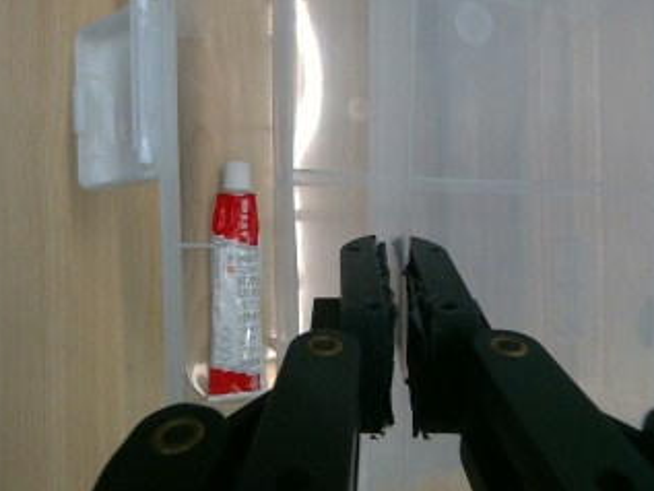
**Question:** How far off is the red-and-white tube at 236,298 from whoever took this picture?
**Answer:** 235 millimetres

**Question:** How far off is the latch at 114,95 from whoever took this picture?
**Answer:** 188 millimetres

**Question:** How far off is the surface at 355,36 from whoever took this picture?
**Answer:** 293 millimetres

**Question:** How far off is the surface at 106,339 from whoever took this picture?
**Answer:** 244 millimetres

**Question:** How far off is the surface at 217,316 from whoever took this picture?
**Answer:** 235 millimetres

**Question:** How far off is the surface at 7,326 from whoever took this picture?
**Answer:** 230 millimetres

